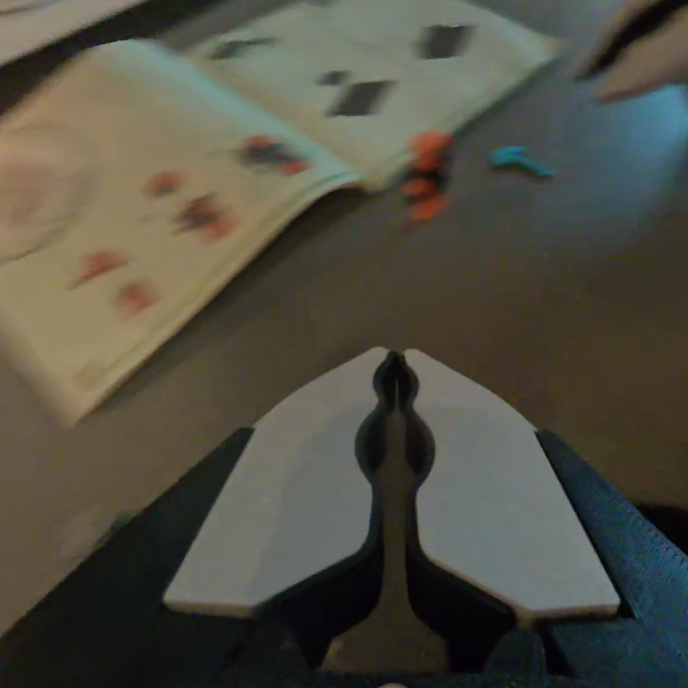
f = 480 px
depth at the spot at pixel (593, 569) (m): 0.06
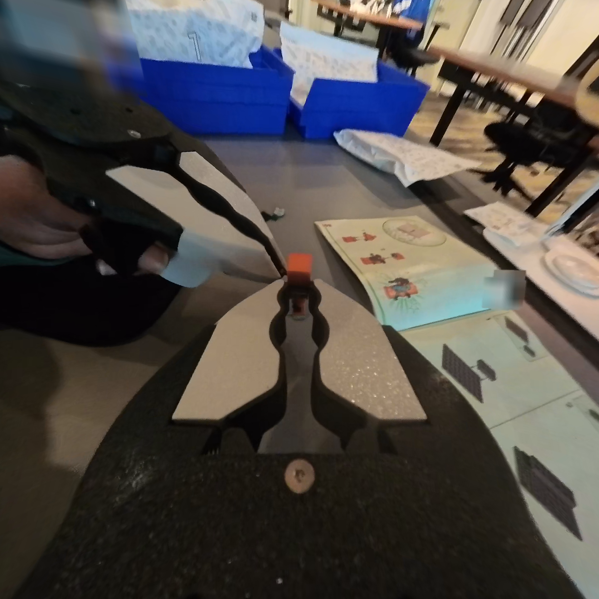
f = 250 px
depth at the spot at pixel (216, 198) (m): 0.14
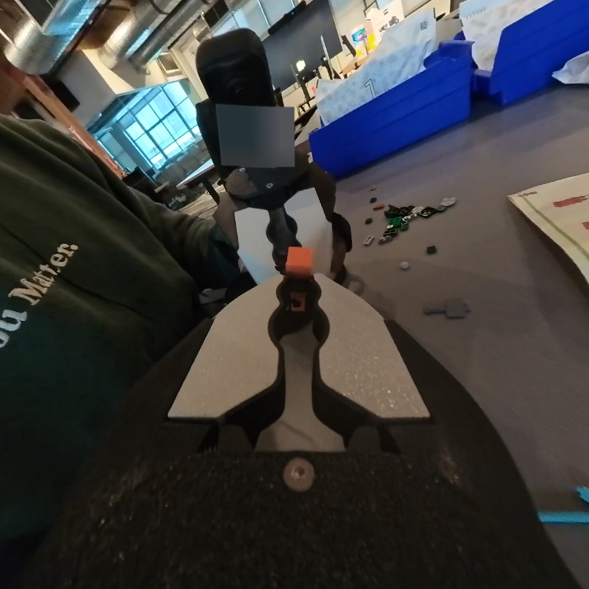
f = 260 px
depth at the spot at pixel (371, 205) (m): 0.40
